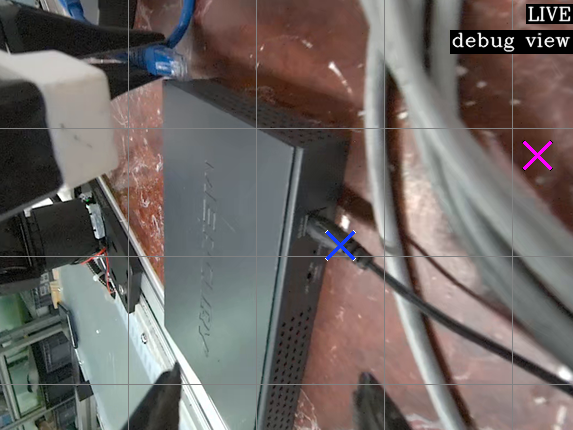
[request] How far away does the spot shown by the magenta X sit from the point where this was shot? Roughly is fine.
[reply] About 9 cm.
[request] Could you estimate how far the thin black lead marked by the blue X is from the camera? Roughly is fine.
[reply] About 13 cm.
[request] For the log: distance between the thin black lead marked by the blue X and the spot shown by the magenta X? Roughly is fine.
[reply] About 6 cm.
